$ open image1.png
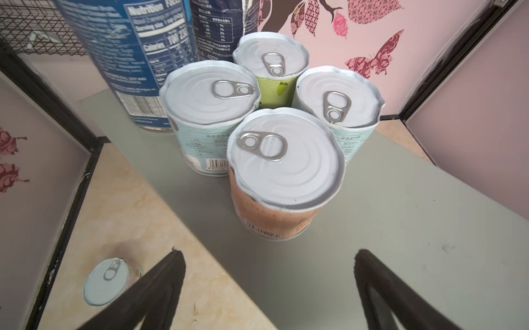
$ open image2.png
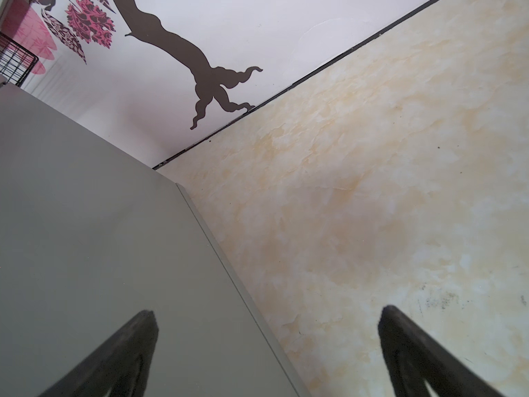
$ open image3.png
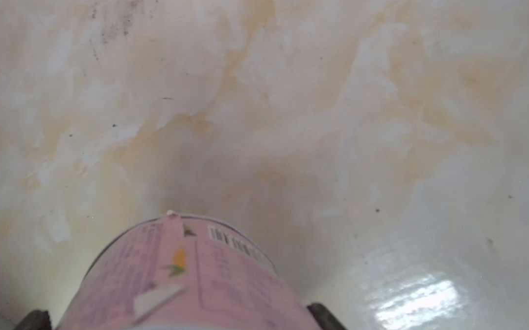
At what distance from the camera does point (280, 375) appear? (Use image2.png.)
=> The camera depth at point (280, 375) is 0.245m.
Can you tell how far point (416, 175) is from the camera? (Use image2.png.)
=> Point (416, 175) appears at a camera distance of 0.276m.
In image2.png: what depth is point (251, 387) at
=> By my estimate, point (251, 387) is 0.205m from the camera.
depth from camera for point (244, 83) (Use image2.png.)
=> The camera depth at point (244, 83) is 0.541m.
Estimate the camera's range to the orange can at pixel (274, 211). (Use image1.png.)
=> The orange can at pixel (274, 211) appears at a camera distance of 0.097m.
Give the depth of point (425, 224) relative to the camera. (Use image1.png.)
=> Point (425, 224) is at a depth of 0.163m.
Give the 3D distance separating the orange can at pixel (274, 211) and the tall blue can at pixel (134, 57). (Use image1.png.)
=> Measured in 3D, the distance from the orange can at pixel (274, 211) to the tall blue can at pixel (134, 57) is 0.137m.
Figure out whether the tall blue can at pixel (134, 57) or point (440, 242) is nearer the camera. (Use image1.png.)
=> For point (440, 242) versus the tall blue can at pixel (134, 57), closer to the camera is the tall blue can at pixel (134, 57).
